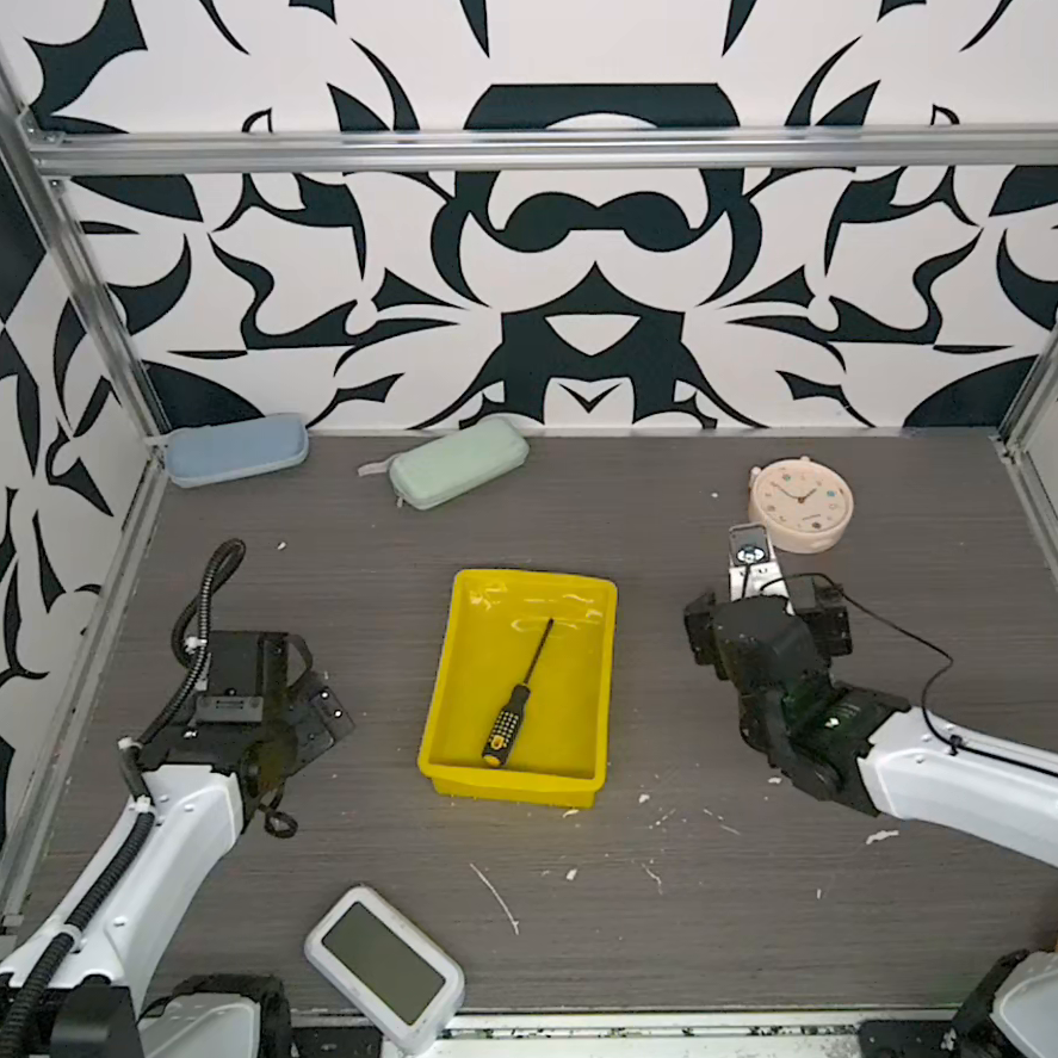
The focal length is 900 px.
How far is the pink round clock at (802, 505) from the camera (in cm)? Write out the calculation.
Endpoints: (746, 505), (857, 505)
Real span ≈ 14.0 cm
Span in pixels = 857 − 746 = 111 px
Depth = focal length × real span ÷ span in pixels = 900 × 14.0 ÷ 111 = 113.5 cm
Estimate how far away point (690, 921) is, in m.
0.837
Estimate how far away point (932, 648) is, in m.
0.733
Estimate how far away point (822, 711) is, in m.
0.686
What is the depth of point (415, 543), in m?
1.131
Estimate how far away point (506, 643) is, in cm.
102.4
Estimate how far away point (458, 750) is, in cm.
93.6
